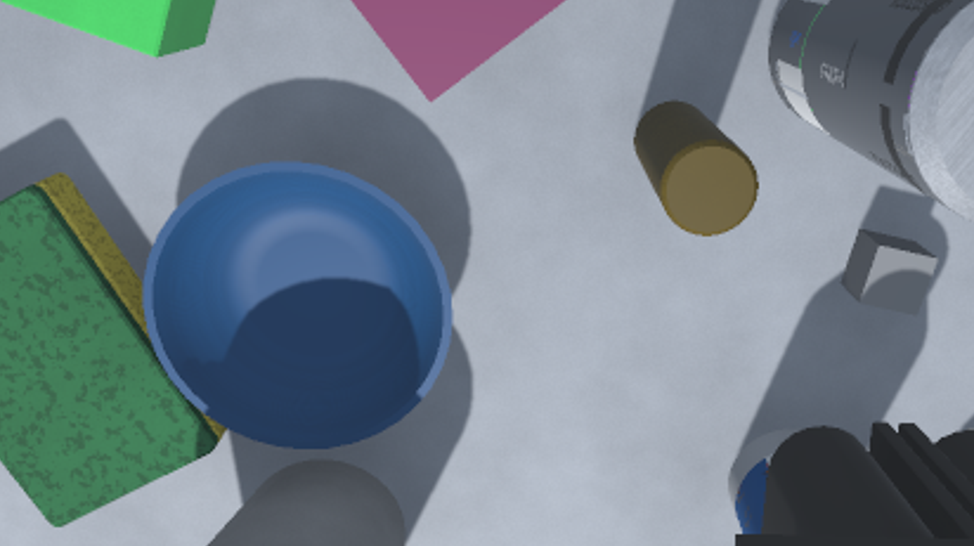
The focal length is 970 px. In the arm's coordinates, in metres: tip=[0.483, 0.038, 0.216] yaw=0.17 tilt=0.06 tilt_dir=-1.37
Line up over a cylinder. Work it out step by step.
Cylinder: at (696, 169)
Where the gripper would land: (686, 197)
Gap right in the image ~ 0.001 m
Gap up in the image ~ 0.008 m
Image right, in the arm's axes = (cos(yaw), sin(yaw)) = (cos(0.17), sin(0.17)) = (0.986, 0.169)
Image up, in the arm's axes = (-sin(yaw), cos(yaw)) = (-0.169, 0.986)
Move = gap right * image right + gap up * image up = 0.001 * (0.986, 0.169) + 0.008 * (-0.169, 0.986) = (0.000, 0.008) m
Goal = tip + move = (0.483, 0.038) + (0.000, 0.008) = (0.483, 0.046) m
Length of the move = sqrt(0.000**2 + 0.008**2) = 0.008 m
Already lined up (within 0.02 m)? 0.008 < 0.02, so yes
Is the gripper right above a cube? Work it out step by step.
Cube: at (887, 273)
Where the gripper would land: (686, 197)
Gap right in the image ~ 0.079 m
Gap up in the image ~ -0.037 m
Image right, in the arm's axes = (cos(yaw), sin(yaw)) = (cos(0.17), sin(0.17)) = (0.986, 0.169)
Image up, in the arm's axes = (-sin(yaw), cos(yaw)) = (-0.169, 0.986)
Move = gap right * image right + gap up * image up = 0.079 * (0.986, 0.169) + (-0.037) * (-0.169, 0.986) = (0.084, -0.023) m
Goal = tip + move = (0.483, 0.038) + (0.084, -0.023) = (0.567, 0.015) m
Length of the move = sqrt(0.084**2 + (-0.023)**2) = 0.087 m
Lined up (within 0.02 m)? 0.087 >= 0.02, so no
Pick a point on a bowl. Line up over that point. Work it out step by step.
Bowl: at (296, 306)
Where the gripper would land: (686, 197)
Gap right in the image ~ -0.123 m
Gap up in the image ~ -0.060 m
Image right, in the arm's axes = (cos(yaw), sin(yaw)) = (cos(0.17), sin(0.17)) = (0.986, 0.169)
Image up, in the arm's axes = (-sin(yaw), cos(yaw)) = (-0.169, 0.986)
Move = gap right * image right + gap up * image up = -0.123 * (0.986, 0.169) + (-0.060) * (-0.169, 0.986) = (-0.111, -0.080) m
Goal = tip + move = (0.483, 0.038) + (-0.111, -0.080) = (0.372, -0.042) m
Length of the move = sqrt((-0.111)**2 + (-0.080)**2) = 0.137 m
Already lined up (within 0.02 m)? 0.137 >= 0.02, so no
